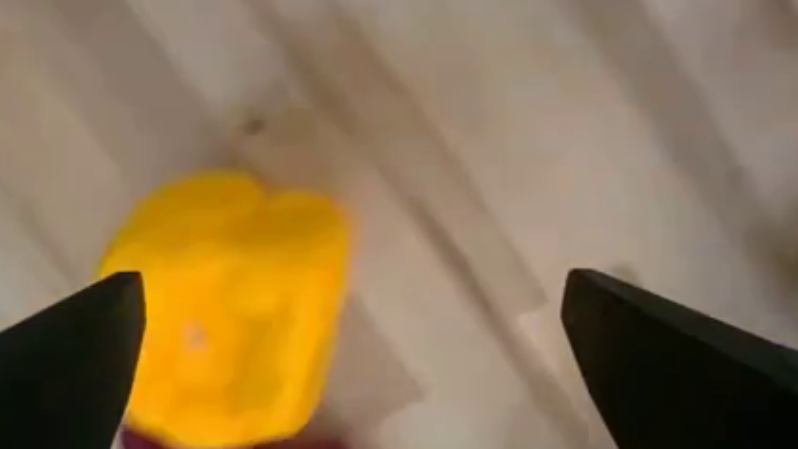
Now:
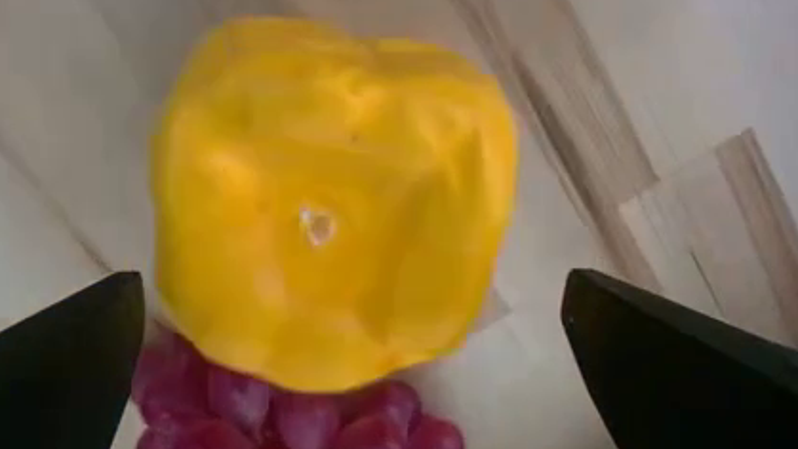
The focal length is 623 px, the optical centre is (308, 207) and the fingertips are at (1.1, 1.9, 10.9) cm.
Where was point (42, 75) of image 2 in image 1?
[69, 189]
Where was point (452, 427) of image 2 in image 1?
out of view
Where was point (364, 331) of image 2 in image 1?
[226, 410]
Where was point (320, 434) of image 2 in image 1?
out of view
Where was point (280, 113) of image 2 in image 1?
[180, 260]
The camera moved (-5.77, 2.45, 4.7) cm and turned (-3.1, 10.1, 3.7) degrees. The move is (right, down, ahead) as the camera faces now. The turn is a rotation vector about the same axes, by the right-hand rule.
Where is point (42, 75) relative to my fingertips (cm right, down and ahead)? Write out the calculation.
Same point in image 1: (69, 189)
Lens distortion: small
With the camera's turn undone = (69, 189) rotated by (3.1, -10.1, -3.7) degrees = (-70, 173)
Disparity in x = -70 - 42 = -112 px
Pixels from centre = -70 - 308 = -378 px
Depth = (focal length * move right - pixels from centre * move ahead) / disparity = (623 * (-5.77) - (-378) * 4.7) / (-112) = (-3594.71 - (-1776.6)) / (-112) = -1818.11 / (-112) = 16.2 cm
Right of the camera = (x - centre x) * depth / focal length = (42 - 308) * 16.2 / 623 = -6.9 cm
Down from the camera = (y - centre y) * depth / focal length = (75 - 207) * 16.2 / 623 = -3.4 cm
From the fingertips = (right, down, depth) - fingertips = (-6.9, -3.4, 16.2) - (1.1, 1.9, 10.9) = (-8.0, -5.3, 5.3) cm
If I closed now, would that point be between the fingertips? no
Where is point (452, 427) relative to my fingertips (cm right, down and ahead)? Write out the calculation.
Same point in image 1: out of view, so can't triangulate
Depth by eye: about 19.9 cm
Right of the camera = (x - centre x) * depth / focal length = (452 - 308) * 19.9 / 623 = 4.6 cm
Down from the camera = (y - centre y) * depth / focal length = (427 - 207) * 19.9 / 623 = 7.0 cm
From the fingertips = (right, down, depth) - fingertips = (4.6, 7.0, 19.9) - (1.1, 1.9, 10.9) = (3.5, 5.1, 9.0) cm
If I closed now, would that point be between the fingertips? no
